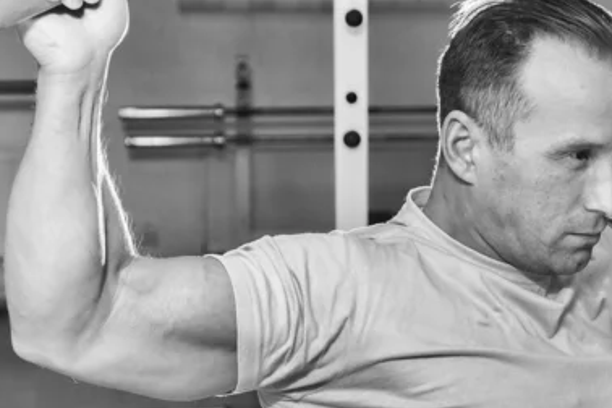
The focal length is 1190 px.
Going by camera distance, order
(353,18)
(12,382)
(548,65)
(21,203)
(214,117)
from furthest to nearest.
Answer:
(214,117) → (12,382) → (353,18) → (548,65) → (21,203)

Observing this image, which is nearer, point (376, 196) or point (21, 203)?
point (21, 203)

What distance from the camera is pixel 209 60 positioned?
612 cm

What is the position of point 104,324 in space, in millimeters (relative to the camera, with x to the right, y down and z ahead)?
(-144, 86, 855)

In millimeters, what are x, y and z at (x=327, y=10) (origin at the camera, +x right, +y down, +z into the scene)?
(113, -1003, 6130)

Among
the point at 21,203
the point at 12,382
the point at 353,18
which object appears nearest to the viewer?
the point at 21,203

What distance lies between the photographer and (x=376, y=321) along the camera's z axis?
99 cm

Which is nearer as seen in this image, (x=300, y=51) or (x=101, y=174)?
(x=101, y=174)

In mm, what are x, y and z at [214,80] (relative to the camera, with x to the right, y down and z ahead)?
(-471, -638, 6121)

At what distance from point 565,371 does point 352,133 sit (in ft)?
6.00

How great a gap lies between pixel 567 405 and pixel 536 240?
0.14m

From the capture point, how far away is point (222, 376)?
915 millimetres

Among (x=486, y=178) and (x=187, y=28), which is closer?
(x=486, y=178)

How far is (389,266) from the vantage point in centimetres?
103

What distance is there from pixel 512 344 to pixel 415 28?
17.1ft

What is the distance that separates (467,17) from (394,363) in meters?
0.36

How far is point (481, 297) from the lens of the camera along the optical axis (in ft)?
3.41

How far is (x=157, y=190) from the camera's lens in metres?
6.14

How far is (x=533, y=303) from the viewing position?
105 cm

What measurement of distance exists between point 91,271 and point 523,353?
39cm

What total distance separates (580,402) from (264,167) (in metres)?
5.13

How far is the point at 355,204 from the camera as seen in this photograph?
2827mm

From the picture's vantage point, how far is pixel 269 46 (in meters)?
6.14
